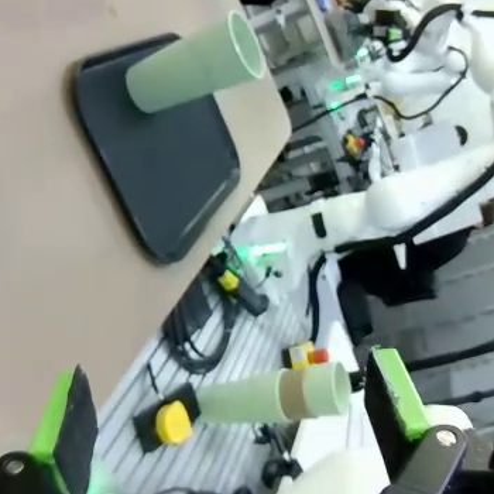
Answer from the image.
The range from the camera to the mint cup at (x=219, y=58) is 56.6 cm.
Measured along its longest side, the mint cup at (x=219, y=58) is about 17.4 cm.
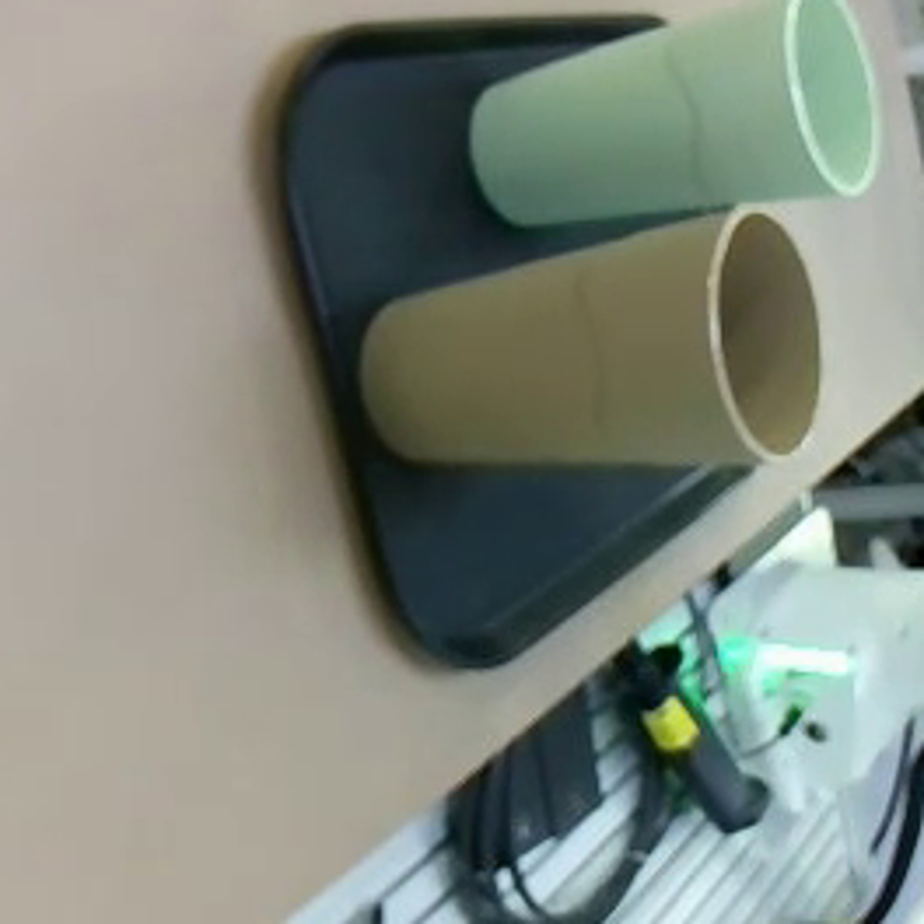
The range from the camera to the tan cup at (x=659, y=344) is 39.3 cm.
Measured along its longest side, the tan cup at (x=659, y=344) is about 16.8 cm.
